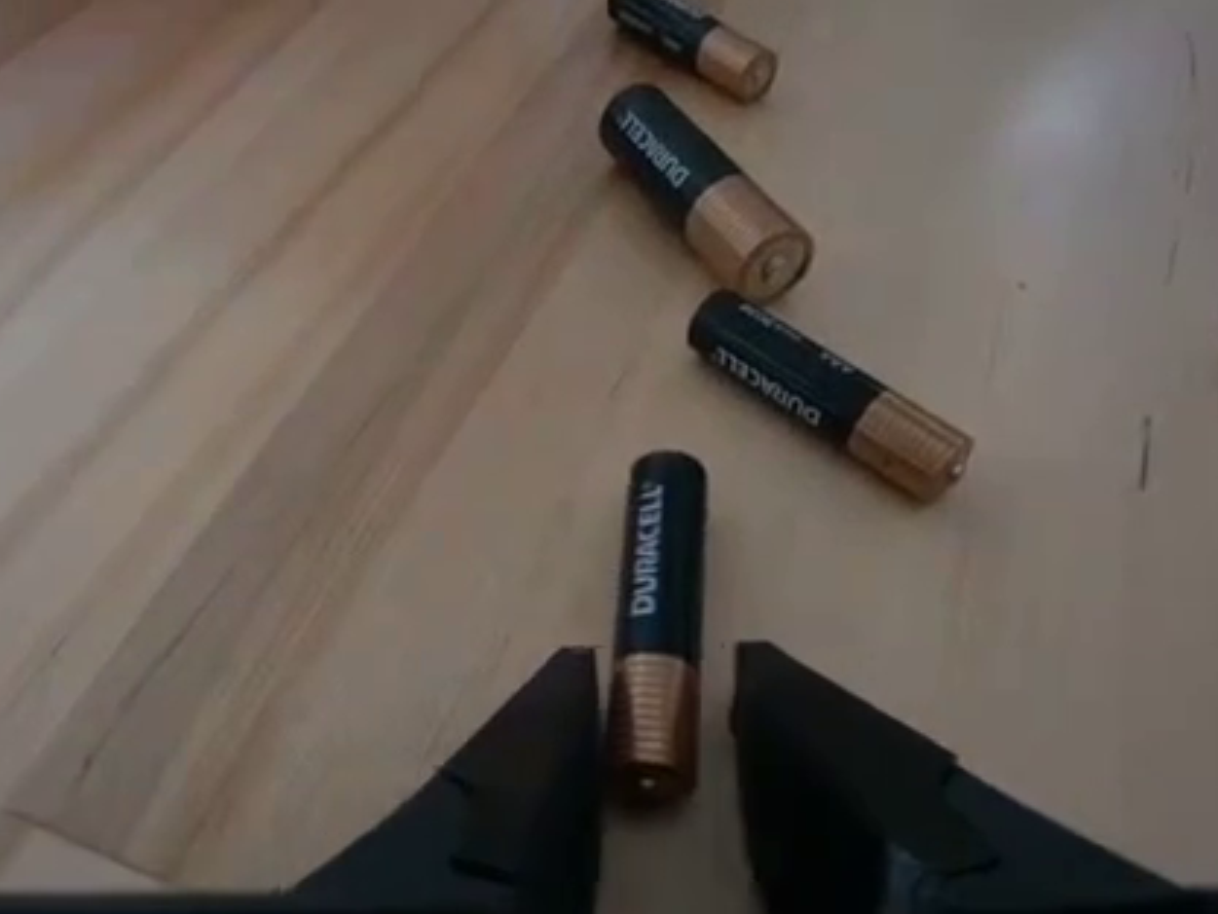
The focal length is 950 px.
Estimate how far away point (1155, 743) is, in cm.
10.7
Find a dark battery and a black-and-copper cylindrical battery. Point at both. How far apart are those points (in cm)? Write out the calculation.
Dark battery: at (667, 494), depth ≈ 11.8 cm
Black-and-copper cylindrical battery: at (746, 237), depth ≈ 14.5 cm
Gap across the image ≈ 4.3 cm
Depth gap = 14.5 − 11.8 = 2.7 cm
Total distance = √(gap across the image² + depth gap²) = √(4.3² + 2.7²) = 5.1 cm
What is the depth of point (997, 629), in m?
0.116
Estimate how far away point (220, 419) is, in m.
0.142
